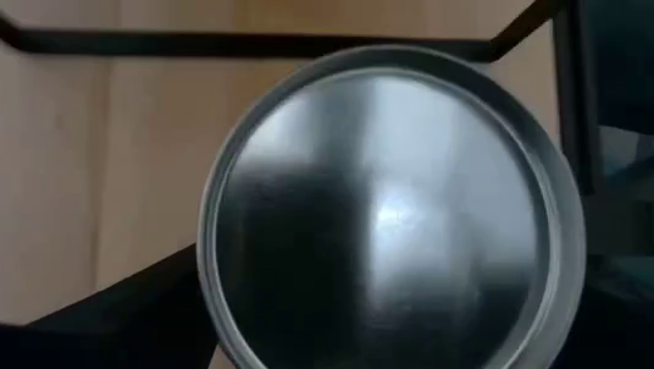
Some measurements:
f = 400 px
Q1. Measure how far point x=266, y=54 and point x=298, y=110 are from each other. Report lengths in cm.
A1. That's roughly 10.4 cm.

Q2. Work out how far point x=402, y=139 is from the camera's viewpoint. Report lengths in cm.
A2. I'd estimate 8.4 cm.

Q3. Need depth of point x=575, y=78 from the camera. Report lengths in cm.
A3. 18.2 cm from the camera.

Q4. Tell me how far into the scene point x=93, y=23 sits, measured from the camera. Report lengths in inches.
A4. Point x=93, y=23 sits about 6.6 in away.

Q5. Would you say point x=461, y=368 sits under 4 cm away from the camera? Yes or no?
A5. no

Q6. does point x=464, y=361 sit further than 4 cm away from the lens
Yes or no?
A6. yes

